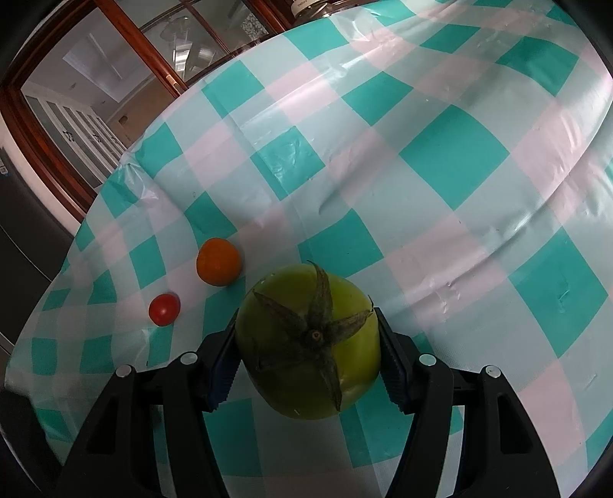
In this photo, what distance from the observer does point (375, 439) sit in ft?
0.260

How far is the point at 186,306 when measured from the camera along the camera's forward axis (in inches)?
8.88

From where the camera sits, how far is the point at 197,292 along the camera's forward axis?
0.227 meters

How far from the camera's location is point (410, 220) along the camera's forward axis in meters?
0.142

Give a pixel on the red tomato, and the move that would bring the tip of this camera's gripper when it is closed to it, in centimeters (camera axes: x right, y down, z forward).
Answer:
[164,308], offset (-15.6, 2.2, 8.6)

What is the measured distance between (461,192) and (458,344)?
0.293ft

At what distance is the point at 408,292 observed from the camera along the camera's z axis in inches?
4.66

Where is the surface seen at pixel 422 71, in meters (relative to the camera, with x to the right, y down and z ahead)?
(0.101, -0.162, 0.142)

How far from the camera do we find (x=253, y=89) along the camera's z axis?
0.193 metres

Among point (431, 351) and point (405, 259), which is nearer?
point (431, 351)

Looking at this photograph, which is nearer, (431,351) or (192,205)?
(431,351)

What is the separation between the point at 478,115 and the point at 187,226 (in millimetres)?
292

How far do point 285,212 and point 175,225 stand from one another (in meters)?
0.141

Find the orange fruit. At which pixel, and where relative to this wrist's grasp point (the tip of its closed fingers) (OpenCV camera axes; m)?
[218, 261], offset (-0.076, -0.030, 0.060)

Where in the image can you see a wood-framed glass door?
(115, 50)

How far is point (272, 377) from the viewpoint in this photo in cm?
7.5

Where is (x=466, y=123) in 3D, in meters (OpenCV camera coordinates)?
(0.097, -0.081, 0.103)

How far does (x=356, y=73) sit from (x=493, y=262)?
216 millimetres

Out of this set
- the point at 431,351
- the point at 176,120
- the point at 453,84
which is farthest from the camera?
the point at 176,120

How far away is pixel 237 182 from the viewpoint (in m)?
0.218

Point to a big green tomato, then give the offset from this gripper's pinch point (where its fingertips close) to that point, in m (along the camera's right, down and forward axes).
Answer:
(308, 347), offset (-0.001, -0.006, -0.055)
